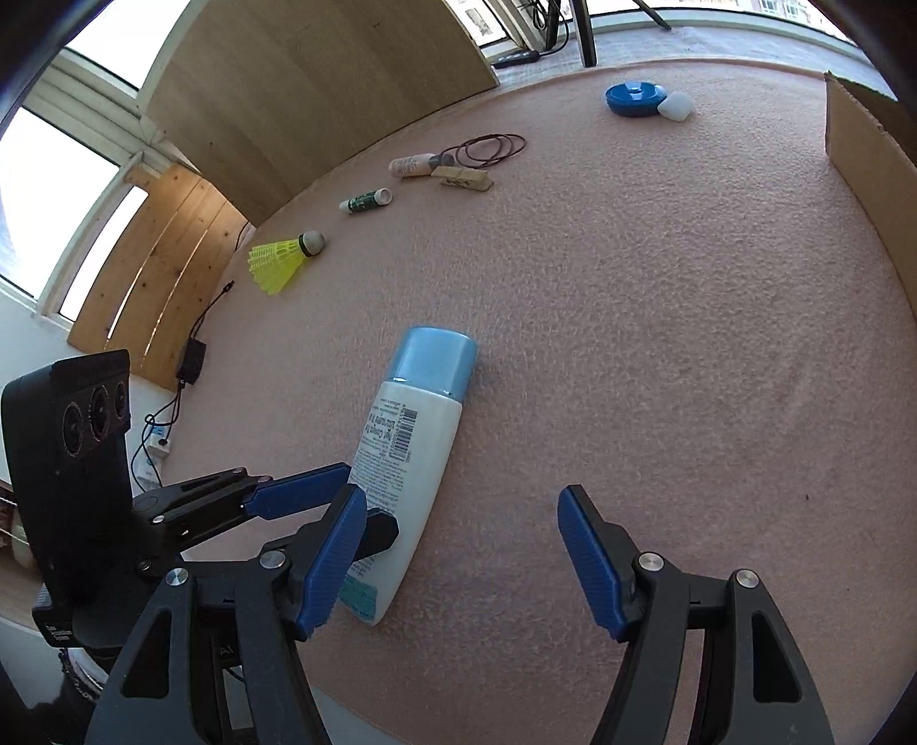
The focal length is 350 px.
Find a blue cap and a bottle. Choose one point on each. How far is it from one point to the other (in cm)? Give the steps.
Blue cap: pixel (434, 360), depth ≈ 15.2 cm
Bottle: pixel (408, 433), depth ≈ 14.5 cm
Gap across the image ≈ 3.2 cm
Depth gap = 15.2 - 14.5 = 0.7 cm
Distance = sqrt(gap across the image^2 + depth gap^2) = sqrt(3.2^2 + 0.7^2) = 3.3 cm
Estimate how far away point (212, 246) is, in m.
0.569
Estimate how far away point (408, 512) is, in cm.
14.2
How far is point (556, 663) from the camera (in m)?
0.105
